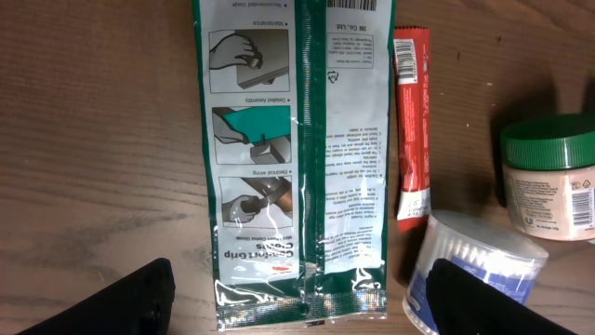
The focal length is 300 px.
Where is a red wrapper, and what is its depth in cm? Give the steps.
Location: (412, 38)
Edges: (411, 29), (415, 226)
Span in pixels = √((415 − 411)² + (226 − 29)²) = 197 px
Actual span ≈ 15.4 cm
Distance from the camera = focal length × actual span / span in pixels = 300 × 15.4 / 197 = 23.5 cm
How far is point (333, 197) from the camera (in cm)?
22.3
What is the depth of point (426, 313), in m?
0.224
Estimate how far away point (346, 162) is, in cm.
21.9
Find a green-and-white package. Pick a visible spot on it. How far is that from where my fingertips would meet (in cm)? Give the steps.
Where the fingertips would meet: pixel (296, 274), depth ≈ 9.5 cm
Green-and-white package: pixel (296, 54), depth ≈ 19.4 cm
Forward = object depth − fingertip depth = 19.4 − 9.5 = 9.9 cm
Right of the fingertips ≈ -0.2 cm
Down from the fingertips ≈ -10.7 cm
Distance = √(forward² + right² + down²) = √(9.9² + (-0.2)² + (-10.7)²) = 14.6 cm
